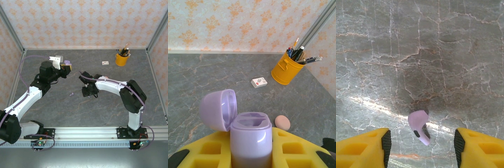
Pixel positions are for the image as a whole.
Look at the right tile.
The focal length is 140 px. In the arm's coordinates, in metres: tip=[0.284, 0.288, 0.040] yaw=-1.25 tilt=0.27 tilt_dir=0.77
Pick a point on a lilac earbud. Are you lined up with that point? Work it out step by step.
Lilac earbud: at (418, 126)
Spot straight below the gripper: (424, 122)
Gap right in the picture ≈ -0.004 m
Gap up in the picture ≈ -0.002 m
Picture right, in the arm's axes = (cos(yaw), sin(yaw)) = (cos(-1.25), sin(-1.25)) = (0.315, -0.949)
Picture up, in the arm's axes = (-sin(yaw), cos(yaw)) = (0.949, 0.315)
Move = gap right · picture right + gap up · picture up = -0.004 · (0.315, -0.949) + (-0.002) · (0.949, 0.315) = (-0.003, 0.003) m
New position = tip + move = (0.284, 0.288) + (-0.003, 0.003) = (0.281, 0.291) m
Distance to move = √((-0.003)² + 0.003²) = 0.004 m
Lined up (within 0.02 m)? 0.004 < 0.02, so yes
